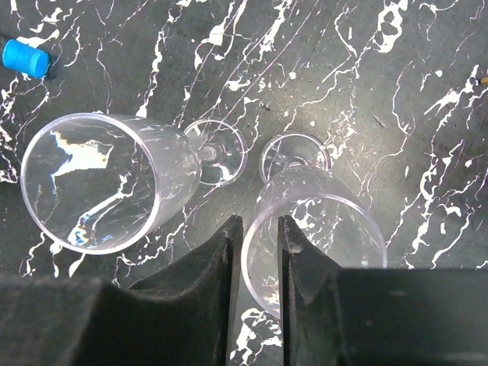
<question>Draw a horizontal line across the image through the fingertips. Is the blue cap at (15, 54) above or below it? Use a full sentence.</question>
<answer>In the image, the blue cap at (15, 54) is above the fingertips.</answer>
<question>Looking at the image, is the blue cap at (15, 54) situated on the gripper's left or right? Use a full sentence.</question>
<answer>Horizontally, the blue cap at (15, 54) is offset from the gripper to the left.</answer>
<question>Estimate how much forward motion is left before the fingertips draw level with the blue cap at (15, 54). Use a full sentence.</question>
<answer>Only counting the approach direction, the blue cap at (15, 54) is forward of the fingertip plane by 20.9 centimeters.</answer>
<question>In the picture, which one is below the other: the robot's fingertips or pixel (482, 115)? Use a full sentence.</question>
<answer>The robot's fingertips appear below pixel (482, 115) in the picture.</answer>
